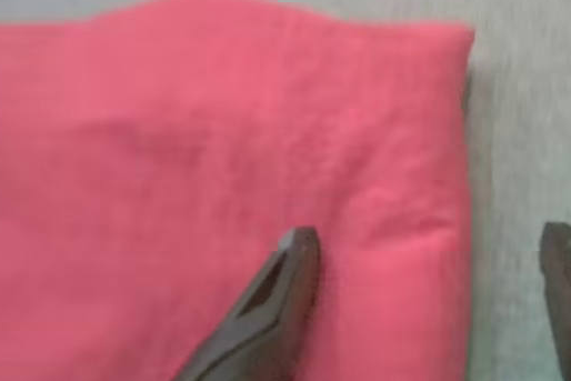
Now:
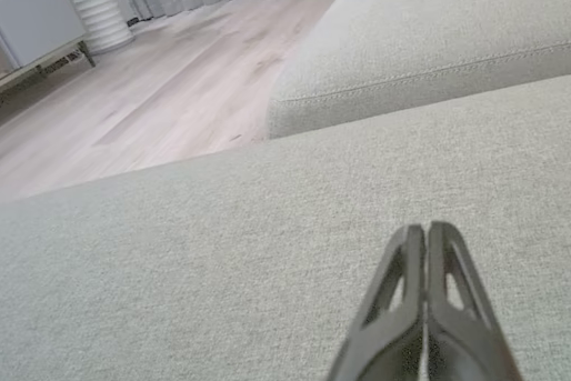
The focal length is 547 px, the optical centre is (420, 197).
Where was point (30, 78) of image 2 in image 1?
out of view
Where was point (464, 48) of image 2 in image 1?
out of view
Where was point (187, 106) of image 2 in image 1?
out of view
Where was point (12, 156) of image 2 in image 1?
out of view
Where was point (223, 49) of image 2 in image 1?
out of view
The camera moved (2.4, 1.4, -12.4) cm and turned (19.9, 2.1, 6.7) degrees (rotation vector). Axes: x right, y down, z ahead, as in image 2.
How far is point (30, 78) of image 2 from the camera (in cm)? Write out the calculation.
Match in image 1: out of view, so can't triangulate
Depth: about 289.6 cm
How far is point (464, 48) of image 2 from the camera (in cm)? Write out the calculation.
Match in image 1: out of view, so can't triangulate
Depth: about 61.3 cm
